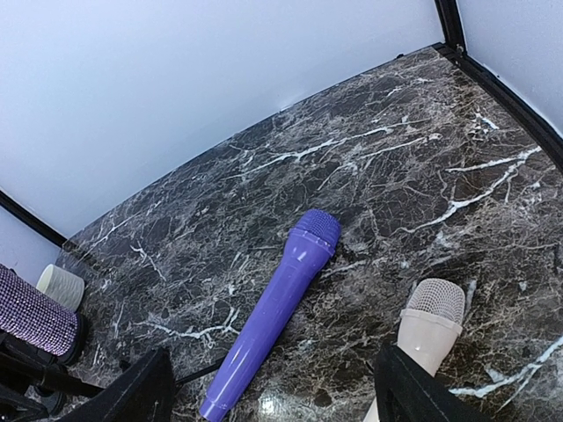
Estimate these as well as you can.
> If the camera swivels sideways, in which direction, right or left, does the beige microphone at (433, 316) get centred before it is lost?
right
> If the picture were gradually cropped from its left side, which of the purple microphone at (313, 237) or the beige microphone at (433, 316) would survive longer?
the beige microphone
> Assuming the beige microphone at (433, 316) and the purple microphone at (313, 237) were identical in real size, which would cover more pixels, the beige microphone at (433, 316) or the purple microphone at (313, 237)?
the beige microphone
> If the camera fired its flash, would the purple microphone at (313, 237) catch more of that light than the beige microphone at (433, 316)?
no
